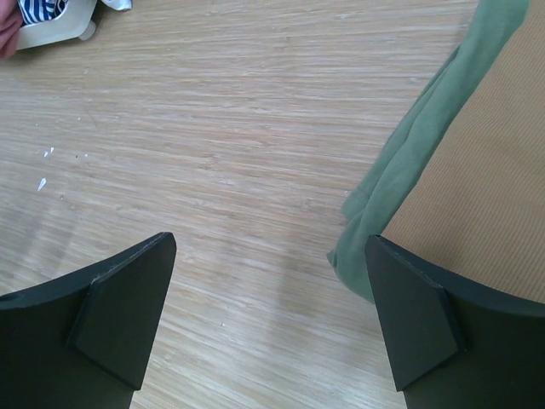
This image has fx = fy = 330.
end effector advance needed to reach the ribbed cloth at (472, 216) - 0.6 in.
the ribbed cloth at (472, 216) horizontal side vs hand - Right.
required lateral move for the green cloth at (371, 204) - Right.
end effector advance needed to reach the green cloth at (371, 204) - 1.8 in.
